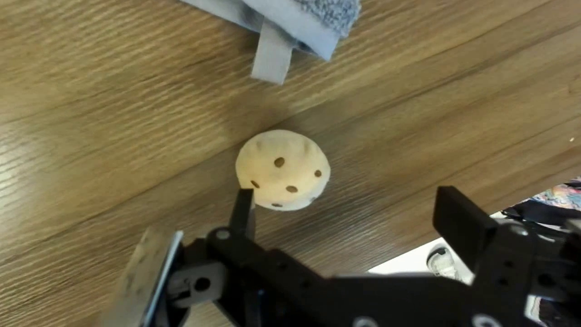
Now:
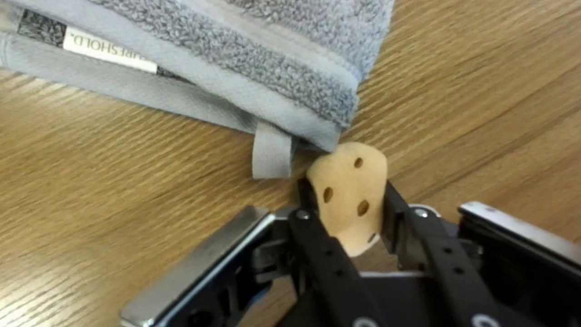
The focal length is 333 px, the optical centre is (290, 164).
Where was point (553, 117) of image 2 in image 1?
[514, 48]
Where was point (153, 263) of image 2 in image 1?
[141, 141]
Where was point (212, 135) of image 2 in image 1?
[204, 23]
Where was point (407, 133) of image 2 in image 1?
[388, 46]
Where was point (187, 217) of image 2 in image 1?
[175, 102]
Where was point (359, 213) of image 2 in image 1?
moved
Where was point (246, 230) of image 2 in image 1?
moved
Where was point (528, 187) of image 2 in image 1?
[474, 107]
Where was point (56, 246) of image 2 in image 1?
[43, 117]
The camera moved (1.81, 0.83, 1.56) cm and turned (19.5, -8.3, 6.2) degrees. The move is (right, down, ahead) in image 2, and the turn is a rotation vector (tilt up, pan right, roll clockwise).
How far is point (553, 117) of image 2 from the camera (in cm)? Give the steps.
In image 1: (514, 48)
Lens distortion: small
With the camera's turn undone = (514, 48) rotated by (-19.5, 8.3, -6.2) degrees = (563, 133)
Shift in y = 133 − 117 = 16 px
Pixels from centre = 133 − 164 = -31 px
Depth = (focal length × move down − pixels from centre × move ahead) / shift = (333 × 0.83 − (-31) × 1.56) / 16 = (276.39 − (-48.36)) / 16 = 324.75 / 16 = 20.3 cm
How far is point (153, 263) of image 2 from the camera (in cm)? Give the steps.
In image 1: (141, 141)
Lens distortion: small
With the camera's turn undone = (141, 141) rotated by (-19.5, 8.3, -6.2) degrees = (196, 269)
Shift in x = 196 − 153 = 43 px
Pixels from centre = 196 − 290 = -94 px
Depth = (focal length × move right − pixels from centre × move ahead) / shift = (333 × 1.81 − (-94) × 1.56) / 43 = (602.73 − (-146.64)) / 43 = 749.37 / 43 = 17.4 cm
